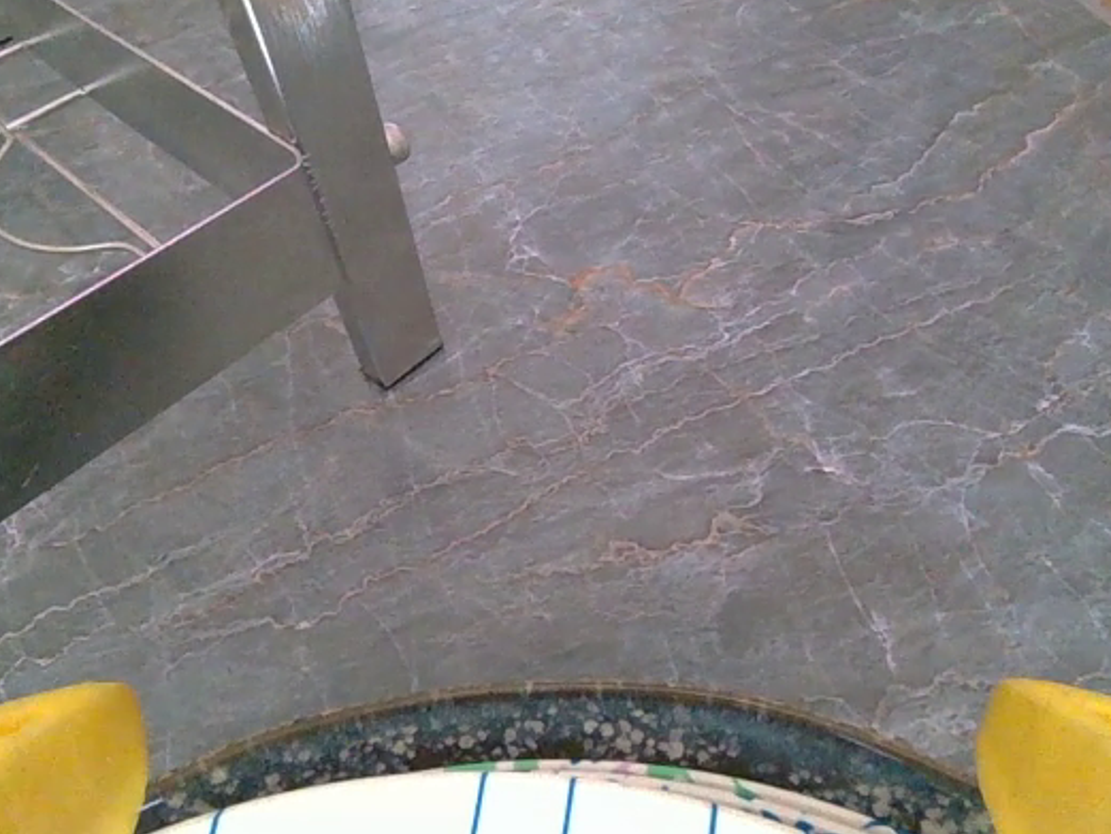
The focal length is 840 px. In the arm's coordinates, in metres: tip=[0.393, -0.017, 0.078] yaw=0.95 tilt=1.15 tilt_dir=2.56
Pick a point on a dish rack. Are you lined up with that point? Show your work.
Dish rack: at (306, 225)
Where the gripper would land if lowered vertically: (583, 813)
Error right in the picture ≈ -0.048 m
Error up in the picture ≈ 0.093 m
Picture right, in the arm's axes = (cos(yaw), sin(yaw)) = (cos(0.95), sin(0.95)) = (0.582, 0.813)
Picture up, in the arm's axes = (-sin(yaw), cos(yaw)) = (-0.813, 0.582)
Move = error right · picture right + error up · picture up = -0.048 · (0.582, 0.813) + 0.093 · (-0.813, 0.582) = (-0.104, 0.015) m
New position = tip + move = (0.393, -0.017) + (-0.104, 0.015) = (0.289, -0.002) m
Distance to move = √((-0.104)² + 0.015²) = 0.105 m
Lined up (within 0.02 m)? 0.105 ≥ 0.02, so no
